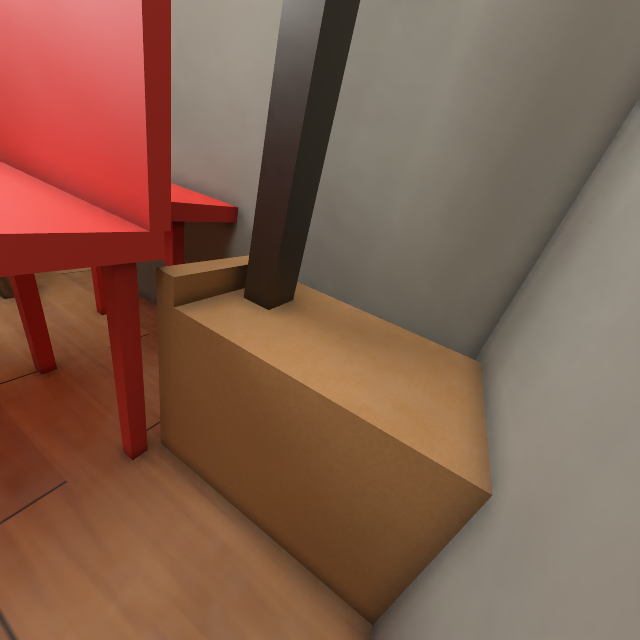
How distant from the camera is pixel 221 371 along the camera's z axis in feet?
1.312

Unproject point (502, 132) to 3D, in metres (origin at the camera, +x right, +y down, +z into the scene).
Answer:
(0.299, -0.307, 0.435)

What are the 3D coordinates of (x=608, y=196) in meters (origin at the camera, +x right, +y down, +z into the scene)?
(0.340, -0.146, 0.314)

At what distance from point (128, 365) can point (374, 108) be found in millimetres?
639

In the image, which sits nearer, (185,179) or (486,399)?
(486,399)

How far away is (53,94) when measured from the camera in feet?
1.181

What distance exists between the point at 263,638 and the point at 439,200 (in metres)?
0.750

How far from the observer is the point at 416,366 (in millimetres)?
435

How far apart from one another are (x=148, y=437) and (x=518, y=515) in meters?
0.655

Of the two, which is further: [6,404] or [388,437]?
[6,404]

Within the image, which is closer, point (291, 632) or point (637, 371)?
point (637, 371)

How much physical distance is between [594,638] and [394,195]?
0.575 m

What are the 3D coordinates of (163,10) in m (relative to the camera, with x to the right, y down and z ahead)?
(-0.159, -0.315, 0.271)

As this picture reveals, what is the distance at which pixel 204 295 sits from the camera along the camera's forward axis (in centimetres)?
45.3

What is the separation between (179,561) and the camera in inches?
16.54

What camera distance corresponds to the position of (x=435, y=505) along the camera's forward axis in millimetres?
291

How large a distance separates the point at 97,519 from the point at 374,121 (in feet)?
2.822

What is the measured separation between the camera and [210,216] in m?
0.660

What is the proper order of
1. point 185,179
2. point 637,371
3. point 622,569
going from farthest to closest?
1. point 185,179
2. point 637,371
3. point 622,569

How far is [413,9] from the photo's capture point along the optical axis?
442mm

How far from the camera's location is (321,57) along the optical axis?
1.097 ft

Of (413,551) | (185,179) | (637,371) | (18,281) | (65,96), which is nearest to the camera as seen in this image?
(637,371)

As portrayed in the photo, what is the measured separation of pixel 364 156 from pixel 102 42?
0.414 m
